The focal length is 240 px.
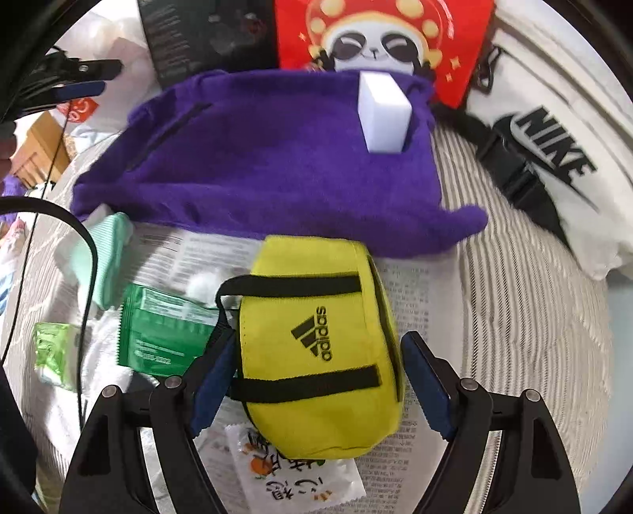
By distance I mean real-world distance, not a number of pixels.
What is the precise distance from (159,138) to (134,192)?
0.137m

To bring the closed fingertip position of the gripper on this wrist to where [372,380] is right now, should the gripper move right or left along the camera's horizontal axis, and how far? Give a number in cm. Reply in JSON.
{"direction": "right", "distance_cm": 2.1}

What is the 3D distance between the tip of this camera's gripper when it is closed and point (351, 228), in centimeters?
6.0

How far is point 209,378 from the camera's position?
0.244ft

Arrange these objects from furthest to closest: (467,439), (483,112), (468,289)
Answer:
(483,112) > (468,289) > (467,439)

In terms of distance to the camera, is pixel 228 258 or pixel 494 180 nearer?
pixel 228 258

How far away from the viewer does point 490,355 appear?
0.123 m

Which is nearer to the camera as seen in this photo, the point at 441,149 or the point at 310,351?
the point at 310,351

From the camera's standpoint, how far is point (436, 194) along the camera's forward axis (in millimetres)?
128

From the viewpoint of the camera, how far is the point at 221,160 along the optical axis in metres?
0.189

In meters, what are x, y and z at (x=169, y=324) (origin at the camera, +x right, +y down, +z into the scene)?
(-0.088, 0.032, 0.118)

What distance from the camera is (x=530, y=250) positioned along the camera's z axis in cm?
15.9

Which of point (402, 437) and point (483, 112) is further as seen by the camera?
point (483, 112)

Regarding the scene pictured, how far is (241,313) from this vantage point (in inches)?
4.26

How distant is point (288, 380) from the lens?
0.315 ft

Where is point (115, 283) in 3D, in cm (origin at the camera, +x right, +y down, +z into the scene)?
(-15.2, 1.1, 13.0)

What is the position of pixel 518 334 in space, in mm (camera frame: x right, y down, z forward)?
(142, 47, 128)

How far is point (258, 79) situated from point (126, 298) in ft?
0.898

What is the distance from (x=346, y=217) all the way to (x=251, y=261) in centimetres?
6.7

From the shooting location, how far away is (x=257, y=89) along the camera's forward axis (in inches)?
9.09

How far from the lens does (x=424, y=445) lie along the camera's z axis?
0.330 feet

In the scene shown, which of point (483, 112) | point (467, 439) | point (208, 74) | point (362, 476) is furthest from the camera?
point (208, 74)

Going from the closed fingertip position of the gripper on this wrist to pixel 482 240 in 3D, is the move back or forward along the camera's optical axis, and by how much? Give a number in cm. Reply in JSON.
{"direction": "forward", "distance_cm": 3.1}

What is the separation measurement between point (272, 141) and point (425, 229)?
160mm

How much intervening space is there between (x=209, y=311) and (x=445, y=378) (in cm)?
11.7

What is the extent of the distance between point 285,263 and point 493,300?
0.142 meters

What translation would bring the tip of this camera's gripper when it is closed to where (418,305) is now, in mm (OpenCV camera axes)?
(57, -14, 8)
